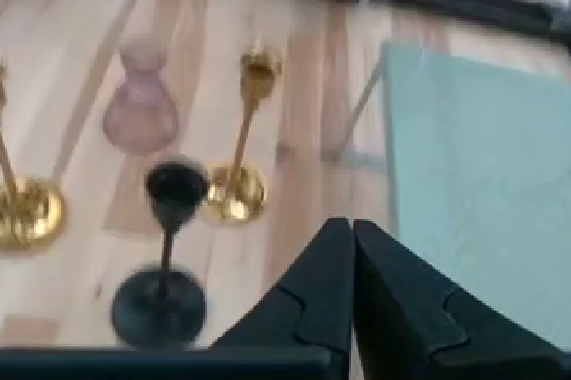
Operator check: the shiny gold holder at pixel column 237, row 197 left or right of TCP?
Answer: left
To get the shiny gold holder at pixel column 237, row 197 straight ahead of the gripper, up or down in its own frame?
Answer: down
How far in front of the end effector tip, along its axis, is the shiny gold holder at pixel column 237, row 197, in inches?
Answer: 12.9
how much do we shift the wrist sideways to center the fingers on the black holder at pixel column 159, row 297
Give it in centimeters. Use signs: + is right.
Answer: -11.3
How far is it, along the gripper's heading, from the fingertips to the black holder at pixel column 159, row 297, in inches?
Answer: 8.9
